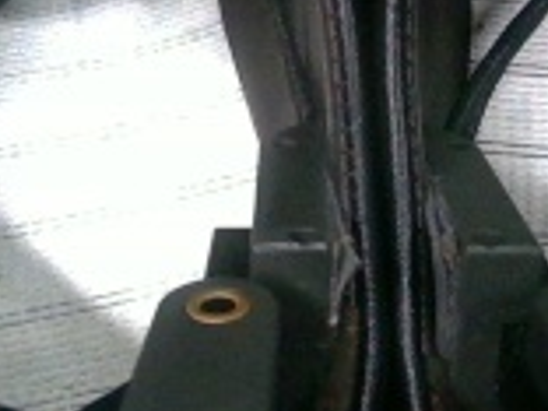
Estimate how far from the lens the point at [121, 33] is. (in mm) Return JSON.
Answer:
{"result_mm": 170}
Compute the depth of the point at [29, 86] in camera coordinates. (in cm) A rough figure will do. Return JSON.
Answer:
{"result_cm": 17}
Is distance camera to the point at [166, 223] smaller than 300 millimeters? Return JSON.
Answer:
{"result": true}
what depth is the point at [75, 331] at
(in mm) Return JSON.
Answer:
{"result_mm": 163}
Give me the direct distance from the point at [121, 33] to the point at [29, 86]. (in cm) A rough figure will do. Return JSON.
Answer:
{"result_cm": 2}
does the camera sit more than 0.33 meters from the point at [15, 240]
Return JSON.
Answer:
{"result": false}
